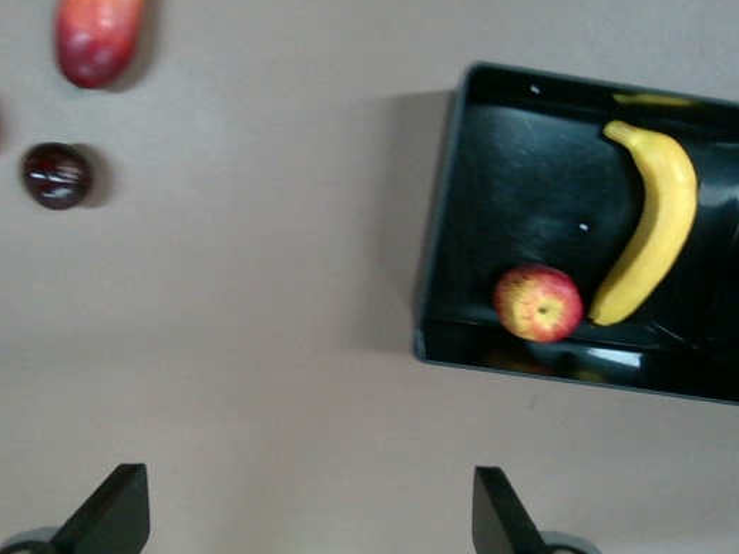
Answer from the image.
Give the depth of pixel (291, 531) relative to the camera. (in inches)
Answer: 24.6 inches.
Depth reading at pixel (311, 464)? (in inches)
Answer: 23.7 inches.
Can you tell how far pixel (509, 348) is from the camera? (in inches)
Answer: 20.6 inches.
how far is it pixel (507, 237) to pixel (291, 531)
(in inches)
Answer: 16.1 inches.
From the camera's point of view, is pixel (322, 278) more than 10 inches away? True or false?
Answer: True.
